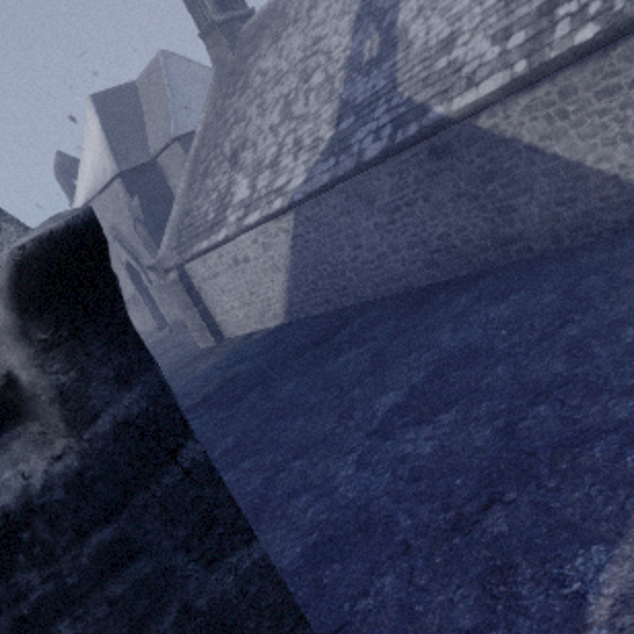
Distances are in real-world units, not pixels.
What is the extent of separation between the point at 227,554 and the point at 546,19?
9583 millimetres

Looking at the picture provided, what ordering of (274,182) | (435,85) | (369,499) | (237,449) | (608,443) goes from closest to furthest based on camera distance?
(608,443) → (369,499) → (237,449) → (435,85) → (274,182)

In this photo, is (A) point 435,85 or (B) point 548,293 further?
(A) point 435,85

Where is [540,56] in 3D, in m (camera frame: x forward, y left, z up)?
(9.45, -3.37, 3.93)

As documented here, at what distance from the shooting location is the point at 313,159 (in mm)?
14875

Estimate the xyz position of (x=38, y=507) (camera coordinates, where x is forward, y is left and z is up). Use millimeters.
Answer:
(2393, 963, -646)

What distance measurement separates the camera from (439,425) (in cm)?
737

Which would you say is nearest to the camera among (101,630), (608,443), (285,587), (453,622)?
(101,630)

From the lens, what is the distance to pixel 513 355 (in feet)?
26.3

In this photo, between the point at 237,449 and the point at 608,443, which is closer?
the point at 608,443

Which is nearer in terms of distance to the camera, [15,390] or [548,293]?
[15,390]

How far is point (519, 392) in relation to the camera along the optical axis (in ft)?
23.1

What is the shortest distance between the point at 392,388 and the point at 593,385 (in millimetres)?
3309

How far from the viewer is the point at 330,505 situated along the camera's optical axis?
7028 millimetres

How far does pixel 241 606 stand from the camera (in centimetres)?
279

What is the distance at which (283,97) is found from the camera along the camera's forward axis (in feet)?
57.6

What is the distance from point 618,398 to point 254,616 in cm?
431

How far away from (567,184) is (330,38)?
8.47 metres

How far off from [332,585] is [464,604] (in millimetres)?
1384

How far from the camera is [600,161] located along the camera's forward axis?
9.74 m

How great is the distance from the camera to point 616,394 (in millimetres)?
5996

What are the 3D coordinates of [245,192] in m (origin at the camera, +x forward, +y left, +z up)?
(17.77, 1.91, 3.47)

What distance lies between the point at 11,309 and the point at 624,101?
914 cm
